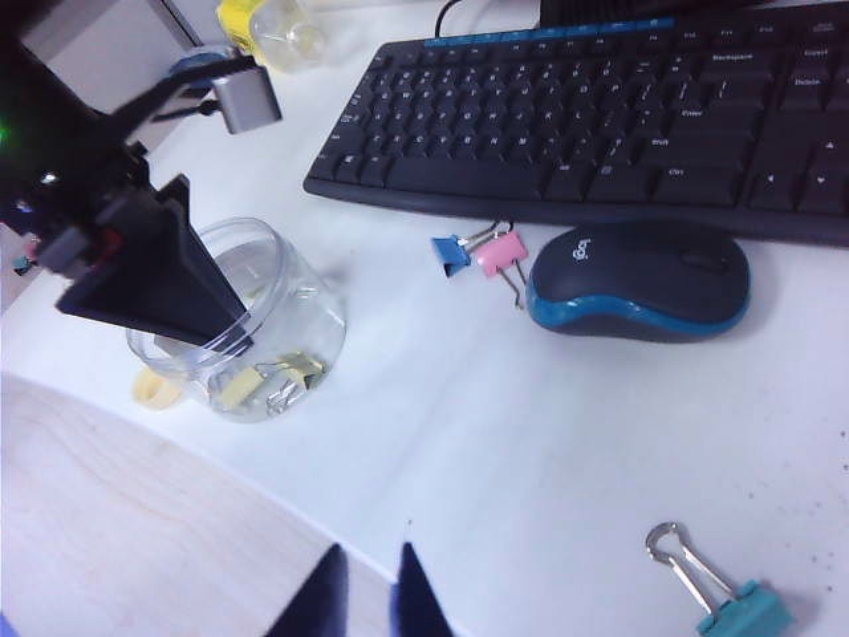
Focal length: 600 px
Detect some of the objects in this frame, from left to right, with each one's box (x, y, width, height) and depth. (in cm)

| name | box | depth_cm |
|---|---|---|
| clear plastic container | [127, 219, 218, 203] | 32.1 |
| beige tape roll | [133, 366, 49, 44] | 39.5 |
| black keyboard | [304, 4, 545, 242] | 29.6 |
| blue binder clip | [431, 222, 78, 55] | 35.4 |
| teal binder clip | [431, 235, 40, 42] | 35.5 |
| pink binder clip | [475, 230, 53, 79] | 33.8 |
| black blue computer mouse | [527, 222, 223, 120] | 25.7 |

